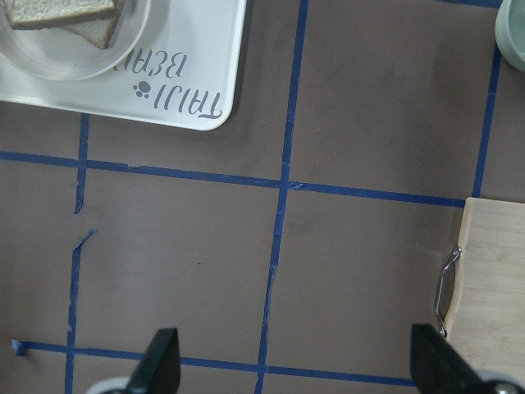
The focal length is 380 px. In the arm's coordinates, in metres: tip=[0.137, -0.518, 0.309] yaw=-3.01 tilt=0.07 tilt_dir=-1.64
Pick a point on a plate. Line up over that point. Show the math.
Plate: at (53, 53)
Where the gripper would land: (271, 233)
Offset right in the image ~ -0.252 m
Offset up in the image ~ 0.218 m
Image right, in the arm's axes = (cos(yaw), sin(yaw)) = (cos(-3.01), sin(-3.01)) = (-0.991, -0.131)
Image up, in the arm's axes = (-sin(yaw), cos(yaw)) = (0.131, -0.991)
Move = offset right * image right + offset up * image up = -0.252 * (-0.991, -0.131) + 0.218 * (0.131, -0.991) = (0.278, -0.183) m
New position = tip + move = (0.137, -0.518) + (0.278, -0.183) = (0.415, -0.701) m
Distance to move = sqrt(0.278**2 + (-0.183)**2) = 0.333 m
Lined up to begin with (within 0.02 m)? 0.333 >= 0.02, so no
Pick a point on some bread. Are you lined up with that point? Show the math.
Bread: at (26, 14)
Where the gripper would land: (271, 233)
Offset right in the image ~ -0.249 m
Offset up in the image ~ 0.240 m
Image right, in the arm's axes = (cos(yaw), sin(yaw)) = (cos(-3.01), sin(-3.01)) = (-0.991, -0.131)
Image up, in the arm's axes = (-sin(yaw), cos(yaw)) = (0.131, -0.991)
Move = offset right * image right + offset up * image up = -0.249 * (-0.991, -0.131) + 0.240 * (0.131, -0.991) = (0.278, -0.205) m
New position = tip + move = (0.137, -0.518) + (0.278, -0.205) = (0.415, -0.723) m
Distance to move = sqrt(0.278**2 + (-0.205)**2) = 0.345 m
Lined up (within 0.02 m)? 0.345 >= 0.02, so no
